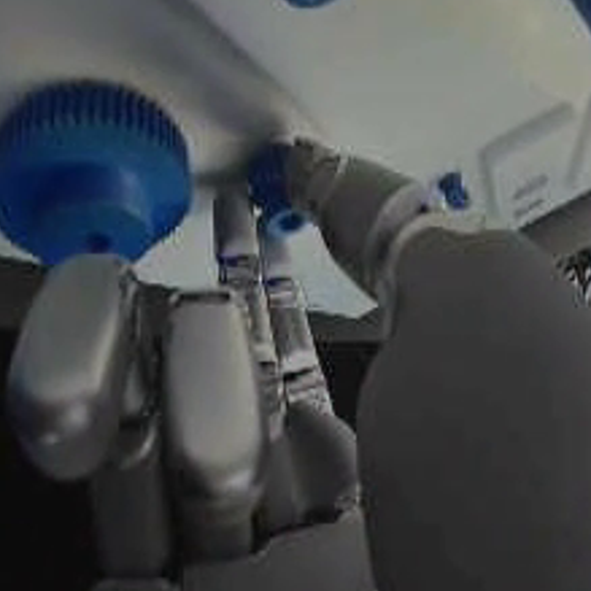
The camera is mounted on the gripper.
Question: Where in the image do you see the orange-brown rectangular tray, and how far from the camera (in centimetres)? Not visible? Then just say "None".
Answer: None

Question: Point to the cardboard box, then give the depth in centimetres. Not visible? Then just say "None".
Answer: None

